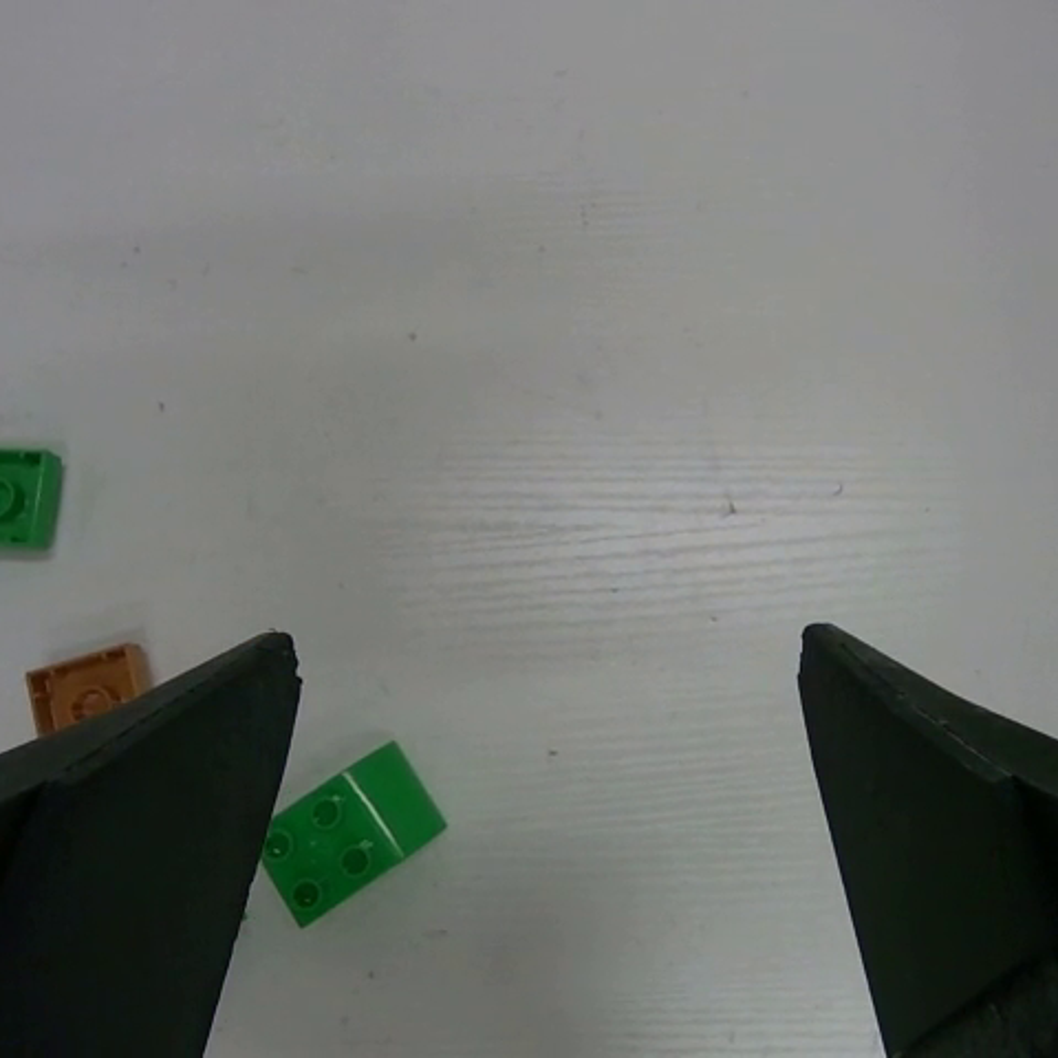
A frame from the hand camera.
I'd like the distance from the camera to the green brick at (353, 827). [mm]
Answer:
Maybe 248 mm.
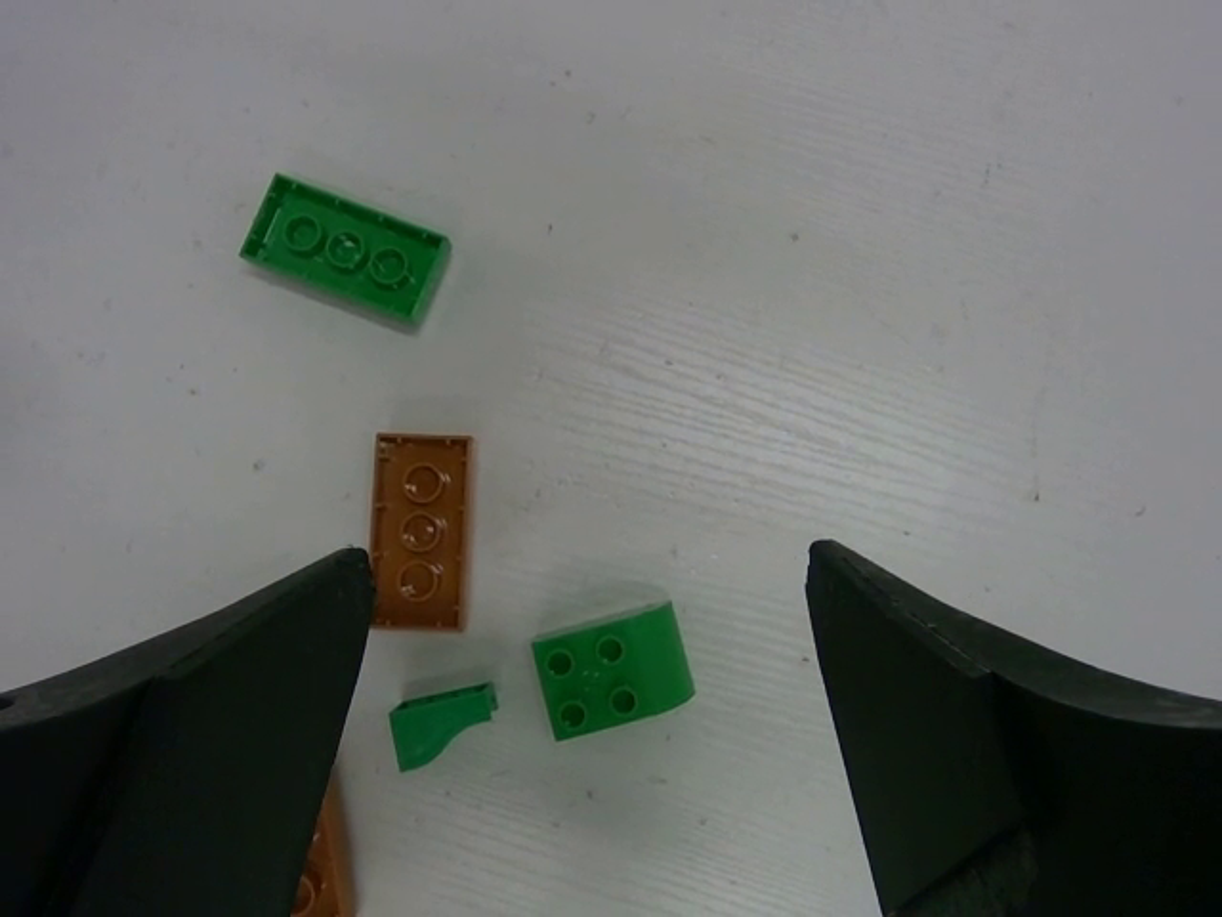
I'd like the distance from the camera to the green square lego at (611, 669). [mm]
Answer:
Maybe 233 mm.
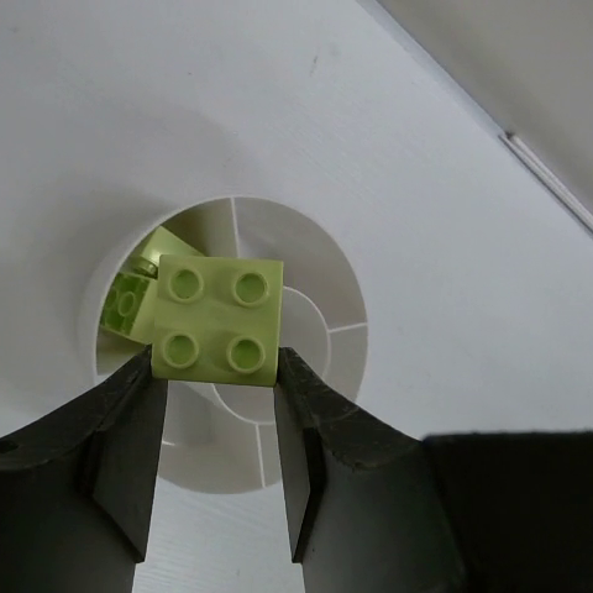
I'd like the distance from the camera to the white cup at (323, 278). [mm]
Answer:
Maybe 260 mm.
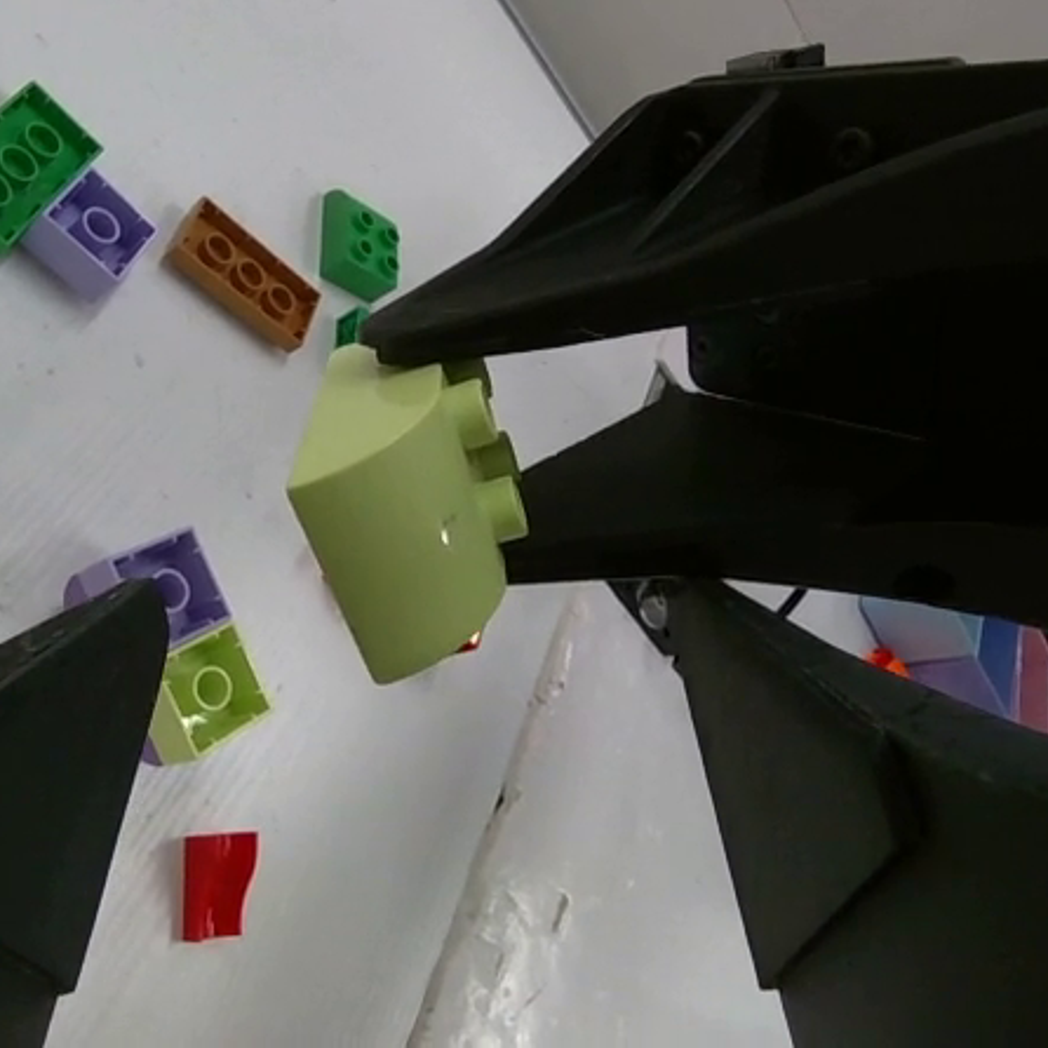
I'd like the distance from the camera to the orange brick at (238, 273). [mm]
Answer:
Maybe 370 mm.
